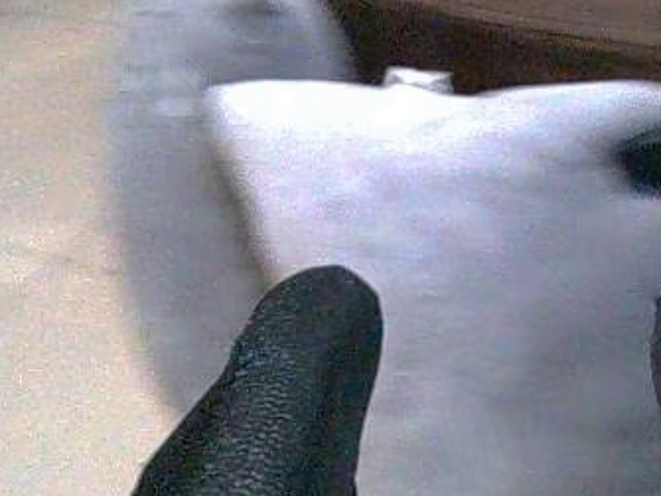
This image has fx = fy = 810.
the surface at (152, 125) vs the surface at (450, 334) farther: the surface at (152, 125)
depth of the surface at (462, 196): 359 mm
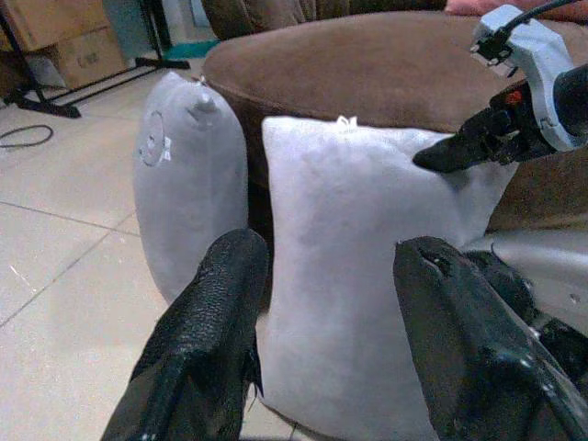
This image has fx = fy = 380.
the surface at (103, 251) vs the surface at (393, 412) farther: the surface at (103, 251)
depth of the surface at (231, 71): 548 mm
